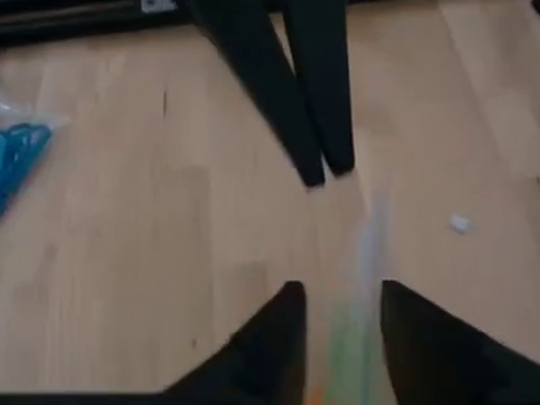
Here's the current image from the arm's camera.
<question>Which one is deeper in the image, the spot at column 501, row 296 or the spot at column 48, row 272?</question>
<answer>the spot at column 48, row 272</answer>
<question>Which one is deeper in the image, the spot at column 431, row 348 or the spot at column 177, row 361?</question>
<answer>the spot at column 177, row 361</answer>
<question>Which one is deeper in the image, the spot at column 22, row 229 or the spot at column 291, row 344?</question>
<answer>the spot at column 22, row 229</answer>
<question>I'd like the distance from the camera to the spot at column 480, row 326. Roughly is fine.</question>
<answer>31 cm</answer>
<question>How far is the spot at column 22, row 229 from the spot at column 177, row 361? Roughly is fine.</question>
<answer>19 cm</answer>
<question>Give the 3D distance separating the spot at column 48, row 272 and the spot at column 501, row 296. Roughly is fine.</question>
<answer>35 cm</answer>
